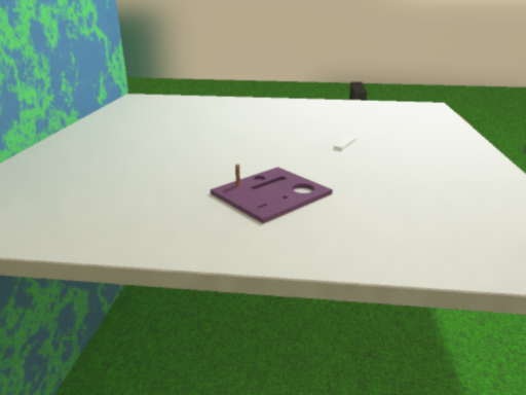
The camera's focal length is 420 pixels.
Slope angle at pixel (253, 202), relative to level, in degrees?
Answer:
0 deg
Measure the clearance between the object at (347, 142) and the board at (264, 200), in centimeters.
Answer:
18 cm
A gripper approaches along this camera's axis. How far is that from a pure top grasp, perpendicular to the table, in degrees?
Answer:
64 deg
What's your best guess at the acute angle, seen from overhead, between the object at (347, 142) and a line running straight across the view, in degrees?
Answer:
58 deg
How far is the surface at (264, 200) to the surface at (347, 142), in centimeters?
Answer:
36 cm
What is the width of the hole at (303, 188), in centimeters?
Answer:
4 cm
